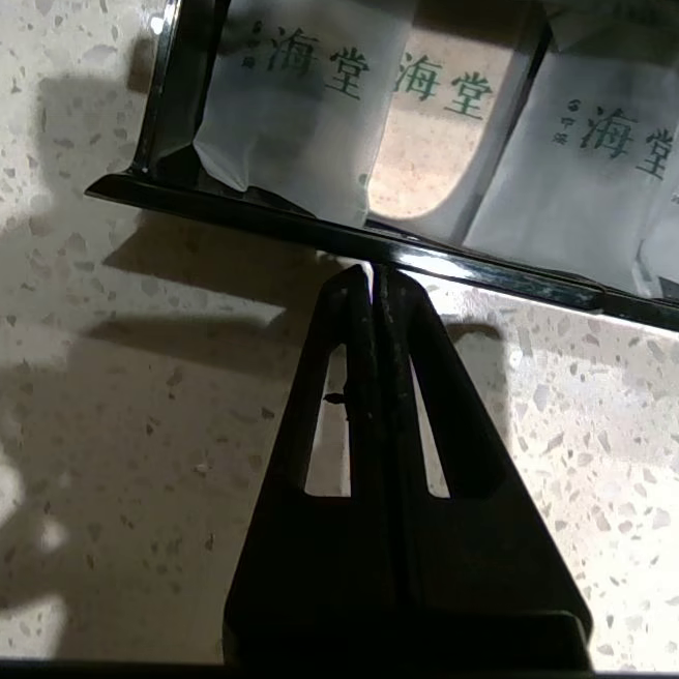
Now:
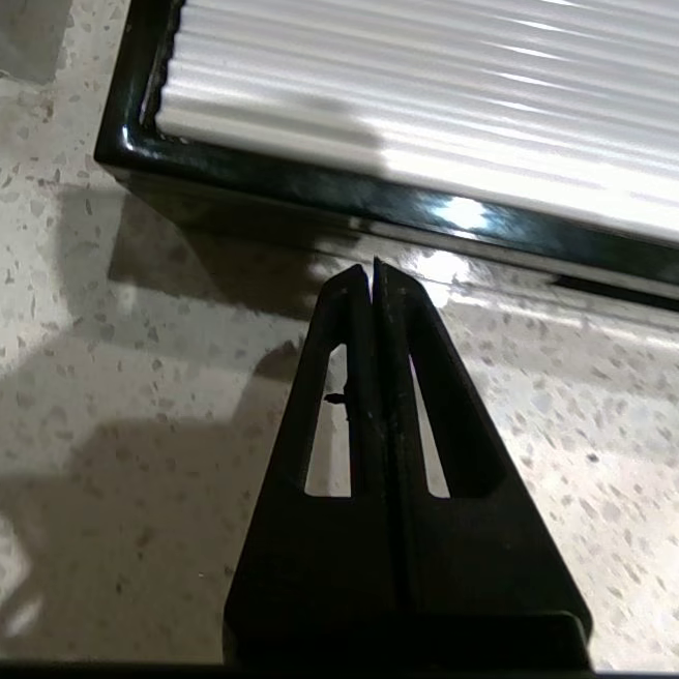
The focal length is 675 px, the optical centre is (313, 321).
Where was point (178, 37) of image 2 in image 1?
out of view
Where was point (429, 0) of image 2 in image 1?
out of view
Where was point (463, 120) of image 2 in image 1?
out of view
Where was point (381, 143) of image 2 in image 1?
out of view
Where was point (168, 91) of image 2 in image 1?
out of view
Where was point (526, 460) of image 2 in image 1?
hidden
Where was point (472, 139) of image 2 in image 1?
out of view
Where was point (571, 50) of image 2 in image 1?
out of view
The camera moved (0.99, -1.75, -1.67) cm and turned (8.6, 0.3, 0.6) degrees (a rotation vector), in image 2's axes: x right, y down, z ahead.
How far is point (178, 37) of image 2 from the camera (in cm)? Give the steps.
In image 1: out of view, so can't triangulate
Depth by eye ≈ 11.4 cm
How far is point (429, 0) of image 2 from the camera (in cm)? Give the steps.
In image 1: out of view, so can't triangulate
Depth by eye ≈ 11.5 cm
